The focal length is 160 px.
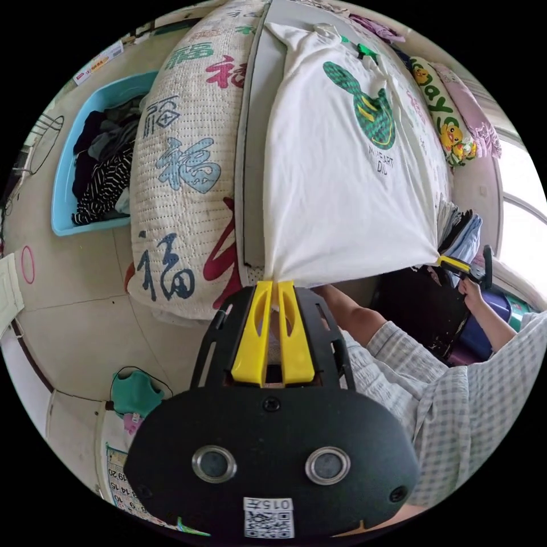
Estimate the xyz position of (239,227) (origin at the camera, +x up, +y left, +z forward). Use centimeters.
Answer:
(6.2, 4.4, 18.5)

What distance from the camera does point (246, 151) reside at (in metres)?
0.154

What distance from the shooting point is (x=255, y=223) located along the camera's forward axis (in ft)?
0.599

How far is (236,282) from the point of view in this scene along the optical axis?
0.667ft

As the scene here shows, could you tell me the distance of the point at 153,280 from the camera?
0.169m

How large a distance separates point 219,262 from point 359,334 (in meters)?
0.379

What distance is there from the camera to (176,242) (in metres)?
0.160

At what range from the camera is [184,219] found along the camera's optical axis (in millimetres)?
158

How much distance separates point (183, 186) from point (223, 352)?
18.2 centimetres

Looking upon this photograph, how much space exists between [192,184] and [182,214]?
0.038m

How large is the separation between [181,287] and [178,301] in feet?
0.080

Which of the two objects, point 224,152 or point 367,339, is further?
point 367,339

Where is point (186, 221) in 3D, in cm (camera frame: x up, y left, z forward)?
(6.6, 10.3, 16.0)

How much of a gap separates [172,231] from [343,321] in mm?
454

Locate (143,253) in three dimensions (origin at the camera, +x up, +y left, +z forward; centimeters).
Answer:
(3.2, 16.9, 16.0)

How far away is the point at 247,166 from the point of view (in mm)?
161

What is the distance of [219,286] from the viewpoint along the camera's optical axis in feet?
0.637

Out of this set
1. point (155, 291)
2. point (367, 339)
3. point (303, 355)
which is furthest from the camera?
point (367, 339)

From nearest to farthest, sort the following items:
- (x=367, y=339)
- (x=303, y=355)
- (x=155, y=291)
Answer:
1. (x=303, y=355)
2. (x=155, y=291)
3. (x=367, y=339)

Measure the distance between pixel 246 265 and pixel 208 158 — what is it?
144 millimetres

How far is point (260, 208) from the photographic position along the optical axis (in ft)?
0.579

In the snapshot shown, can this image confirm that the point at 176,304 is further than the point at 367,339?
No

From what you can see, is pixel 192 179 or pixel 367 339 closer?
pixel 192 179
